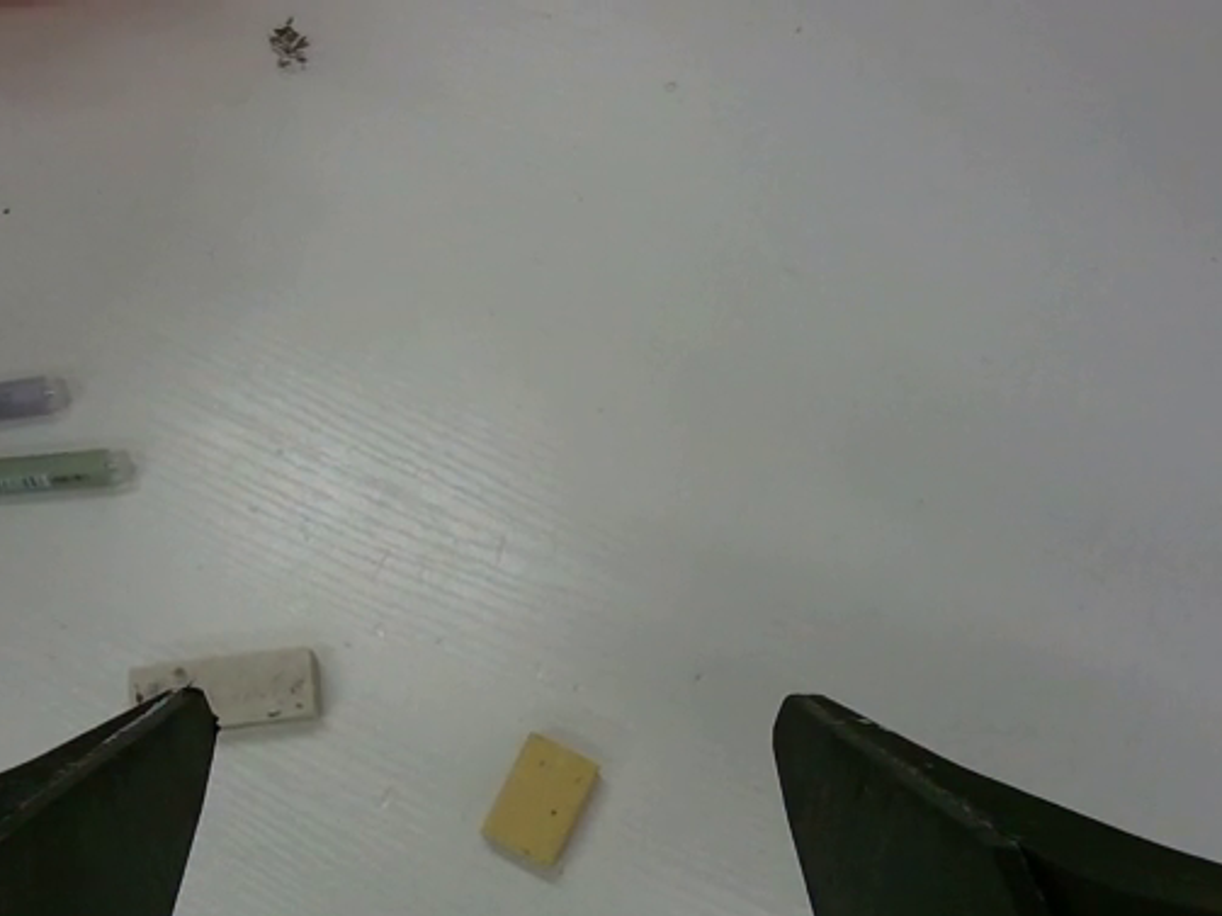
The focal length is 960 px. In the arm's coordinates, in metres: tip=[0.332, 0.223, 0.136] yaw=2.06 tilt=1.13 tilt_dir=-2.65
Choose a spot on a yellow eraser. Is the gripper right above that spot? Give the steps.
Yellow eraser: at (547, 790)
Where the gripper would land: (501, 775)
Gap right in the image ≈ 0.012 m
Gap up in the image ≈ -0.004 m
Image right, in the arm's axes = (cos(yaw), sin(yaw)) = (cos(2.06), sin(2.06)) = (-0.470, 0.883)
Image up, in the arm's axes = (-sin(yaw), cos(yaw)) = (-0.883, -0.470)
Move = gap right × image right + gap up × image up = 0.012 × (-0.470, 0.883) + (-0.004) × (-0.883, -0.470) = (-0.002, 0.012) m
Target = tip + move = (0.332, 0.223) + (-0.002, 0.012) = (0.330, 0.235) m
Distance to move = √((-0.002)² + 0.012²) = 0.012 m
Lined up (within 0.02 m)? 0.012 < 0.02, so yes
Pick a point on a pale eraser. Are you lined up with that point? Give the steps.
Pale eraser: at (256, 686)
Where the gripper would land: (501, 775)
Gap right in the image ≈ -0.070 m
Gap up in the image ≈ 0.025 m
Image right, in the arm's axes = (cos(yaw), sin(yaw)) = (cos(2.06), sin(2.06)) = (-0.470, 0.883)
Image up, in the arm's axes = (-sin(yaw), cos(yaw)) = (-0.883, -0.470)
Move = gap right × image right + gap up × image up = -0.070 × (-0.470, 0.883) + 0.025 × (-0.883, -0.470) = (0.011, -0.074) m
Target = tip + move = (0.332, 0.223) + (0.011, -0.074) = (0.343, 0.149) m
Distance to move = √(0.011² + (-0.074)²) = 0.075 m
Lined up (within 0.02 m)? 0.075 ≥ 0.02, so no
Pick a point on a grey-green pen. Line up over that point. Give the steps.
Grey-green pen: at (93, 467)
Where the gripper would land: (501, 775)
Gap right in the image ≈ -0.127 m
Gap up in the image ≈ 0.096 m
Image right, in the arm's axes = (cos(yaw), sin(yaw)) = (cos(2.06), sin(2.06)) = (-0.470, 0.883)
Image up, in the arm's axes = (-sin(yaw), cos(yaw)) = (-0.883, -0.470)
Move = gap right × image right + gap up × image up = -0.127 × (-0.470, 0.883) + 0.096 × (-0.883, -0.470) = (-0.025, -0.157) m
Target = tip + move = (0.332, 0.223) + (-0.025, -0.157) = (0.307, 0.066) m
Distance to move = √((-0.025)² + (-0.157)²) = 0.159 m
Lined up before the move (within 0.02 m)? 0.159 ≥ 0.02, so no
